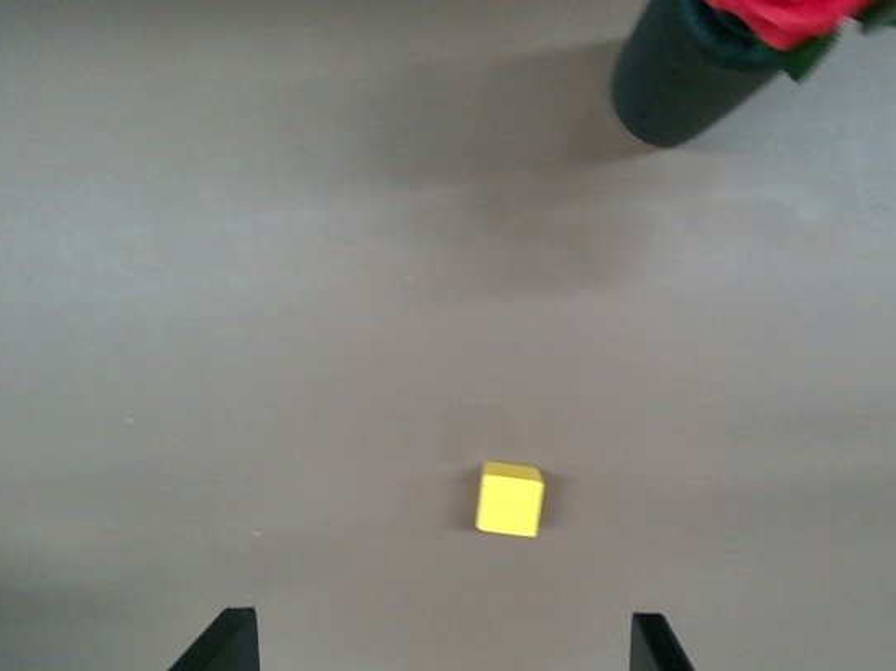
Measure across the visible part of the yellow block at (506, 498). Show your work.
Physical span ≈ 5.4 cm
Edge pixels: (479, 495), (543, 503)
Span in pixels = √((543 − 479)² + (503 − 495)²) = 64 px
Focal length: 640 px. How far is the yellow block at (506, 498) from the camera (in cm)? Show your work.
Distance = focal length × physical span ÷ span in pixels = 640 × 5.4 ÷ 64 = 54.0 cm
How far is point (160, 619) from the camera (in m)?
0.60
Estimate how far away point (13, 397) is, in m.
0.56
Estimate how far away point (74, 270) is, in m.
0.55
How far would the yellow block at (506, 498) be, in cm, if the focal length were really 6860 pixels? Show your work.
Distance = focal length × physical span ÷ span in pixels = 6860 × 5.4 ÷ 64 = 578.8 cm
